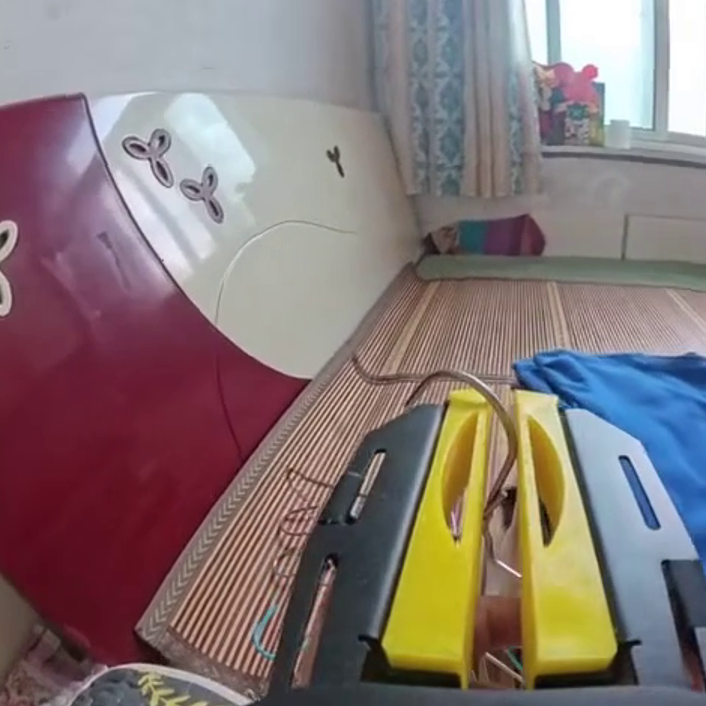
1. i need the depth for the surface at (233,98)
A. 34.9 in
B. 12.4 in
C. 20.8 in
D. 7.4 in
A
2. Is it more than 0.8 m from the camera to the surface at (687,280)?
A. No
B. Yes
B
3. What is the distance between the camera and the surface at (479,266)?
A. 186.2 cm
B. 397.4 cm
A
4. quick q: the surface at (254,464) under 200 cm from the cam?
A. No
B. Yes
B
